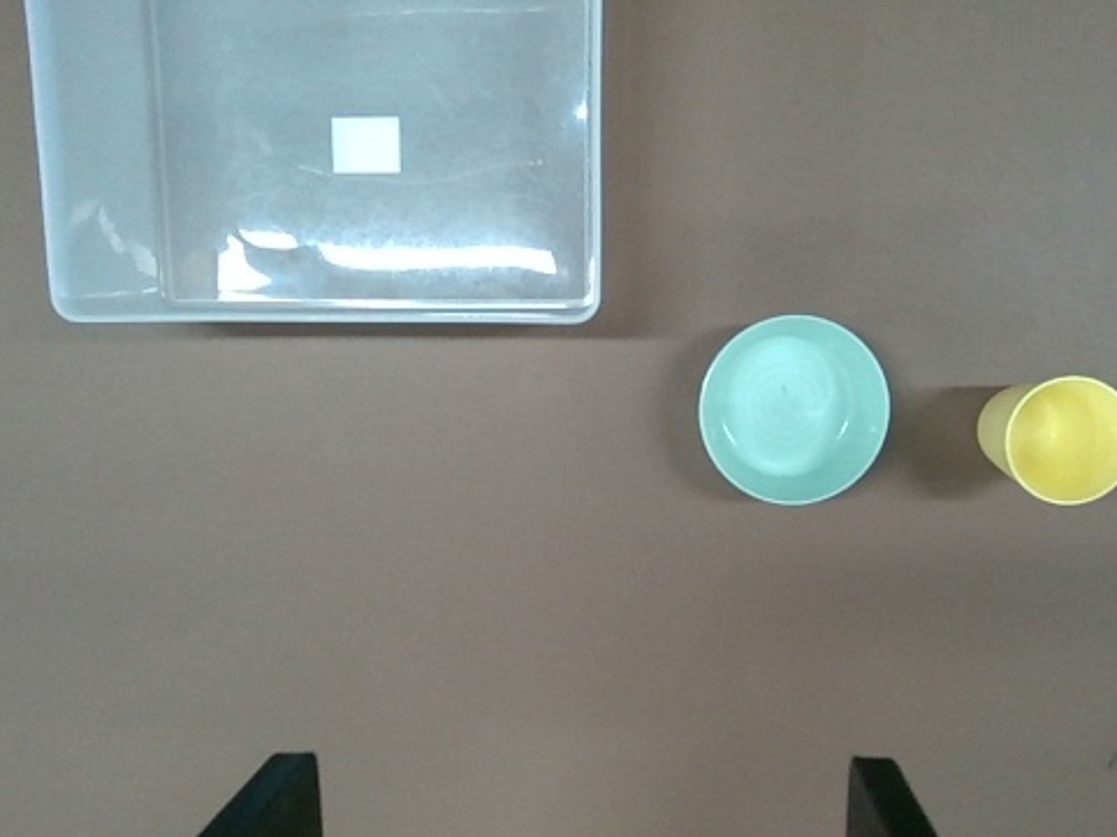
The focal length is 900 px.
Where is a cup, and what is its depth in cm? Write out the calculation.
Position in the image: (1062, 437)
Edges: (1057, 379), (1057, 504)
Span in the image = 504 − 379 = 125 px
Physical span ≈ 7.9 cm
Depth = focal length × physical span ÷ span in the image = 900 × 7.9 ÷ 125 = 56.9 cm
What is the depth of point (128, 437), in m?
0.621
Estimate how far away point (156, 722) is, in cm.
64.8
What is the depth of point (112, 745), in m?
0.651
